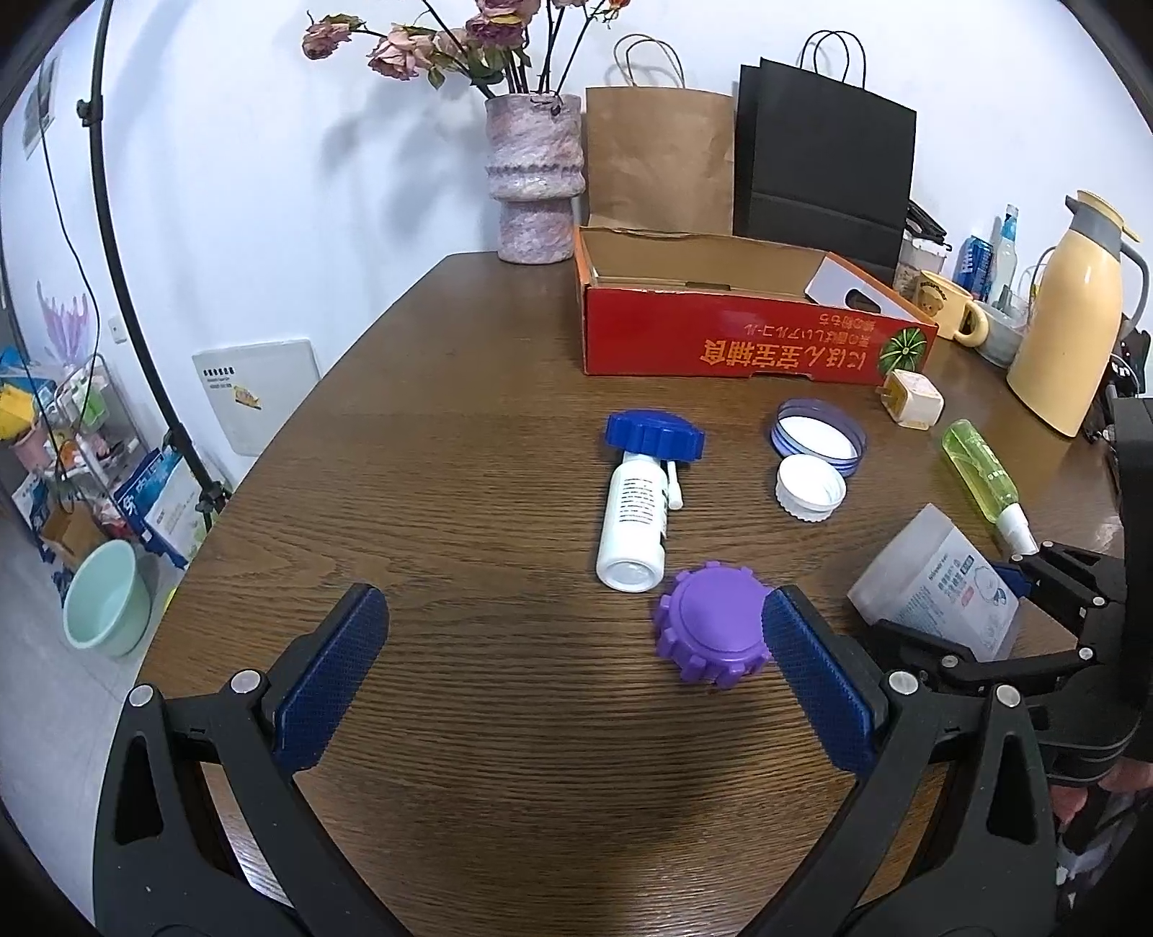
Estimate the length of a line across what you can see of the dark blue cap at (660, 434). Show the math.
Actual size ≈ 5.2 cm
Edges: (607, 421), (703, 446)
Apparent size = sqrt((703 - 607)^2 + (446 - 421)^2) = 99 px
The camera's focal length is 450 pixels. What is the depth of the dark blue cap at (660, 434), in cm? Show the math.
Depth = focal length * actual size / apparent size = 450 * 5.2 / 99 = 23.6 cm
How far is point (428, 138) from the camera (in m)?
0.53
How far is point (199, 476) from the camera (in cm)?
55.7
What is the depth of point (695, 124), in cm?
45.3
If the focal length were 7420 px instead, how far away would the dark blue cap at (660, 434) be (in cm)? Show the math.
Depth = focal length * actual size / apparent size = 7420 * 5.2 / 99 = 389.7 cm
